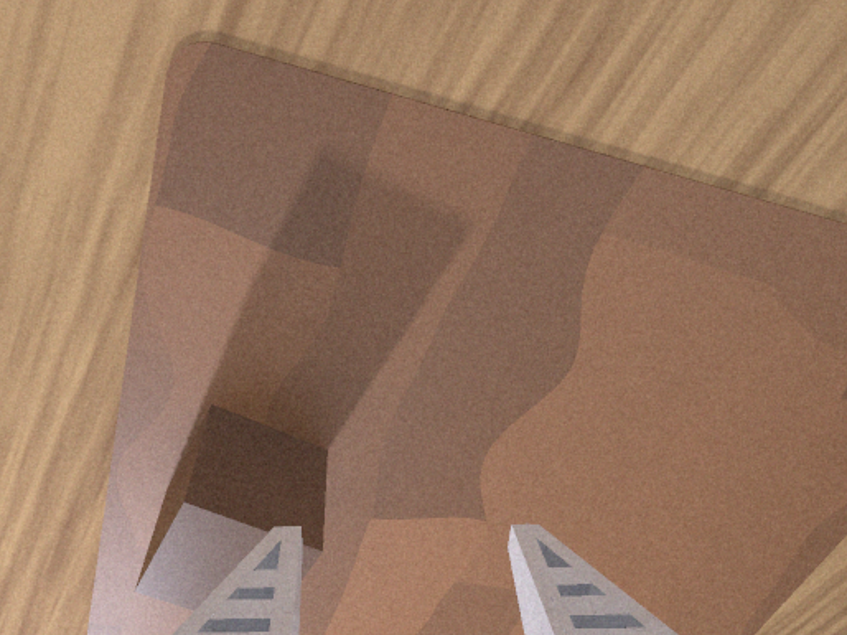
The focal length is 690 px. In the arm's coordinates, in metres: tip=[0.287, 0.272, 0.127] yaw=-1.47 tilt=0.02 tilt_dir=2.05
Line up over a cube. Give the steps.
Cube: at (233, 505)
Where the gripper would land: (387, 308)
Error right in the picture ≈ -0.038 m
Error up in the picture ≈ -0.036 m
Picture right, in the arm's axes = (cos(yaw), sin(yaw)) = (cos(-1.47), sin(-1.47)) = (0.101, -0.995)
Picture up, in the arm's axes = (-sin(yaw), cos(yaw)) = (0.995, 0.101)
Move = error right × picture right + error up × picture up = -0.038 × (0.101, -0.995) + (-0.036) × (0.995, 0.101) = (-0.040, 0.034) m
Target = tip + move = (0.287, 0.272) + (-0.040, 0.034) = (0.247, 0.306) m
Length of the move = √((-0.040)² + 0.034²) = 0.052 m
Lined up already (within 0.02 m)? 0.052 ≥ 0.02, so no
